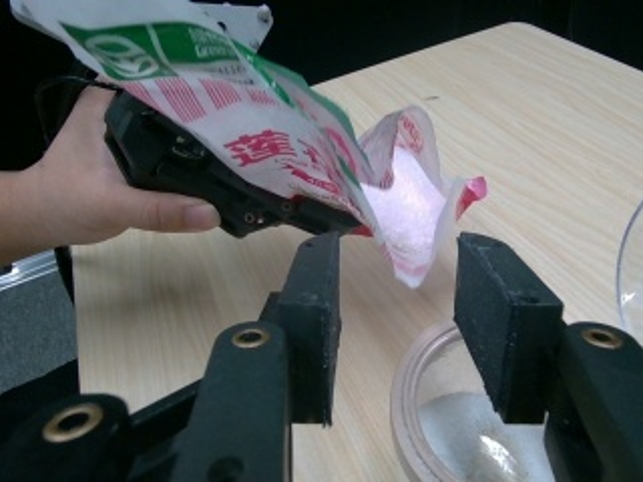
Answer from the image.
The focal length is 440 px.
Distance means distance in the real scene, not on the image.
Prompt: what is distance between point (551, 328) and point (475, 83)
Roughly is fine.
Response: Best guess: 47 cm.

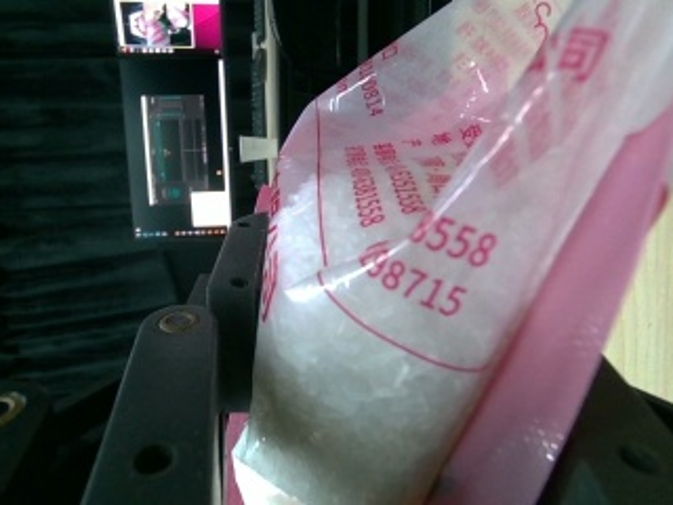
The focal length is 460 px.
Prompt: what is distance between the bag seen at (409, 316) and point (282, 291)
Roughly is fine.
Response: Best guess: 2 cm.

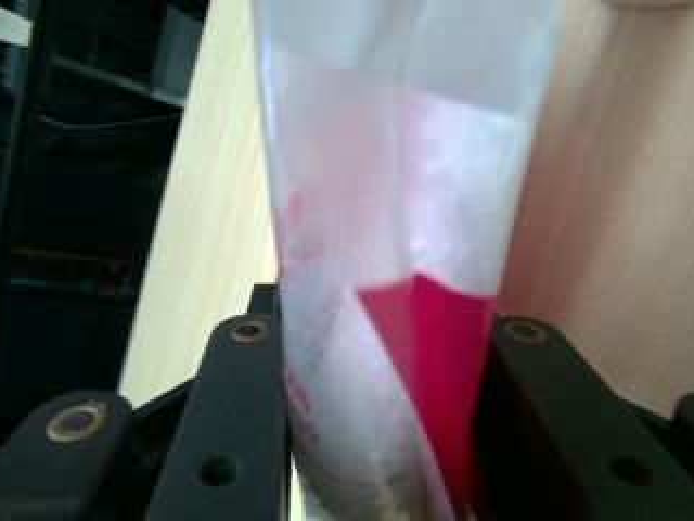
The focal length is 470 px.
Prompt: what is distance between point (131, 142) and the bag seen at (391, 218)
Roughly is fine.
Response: Best guess: 188 cm.

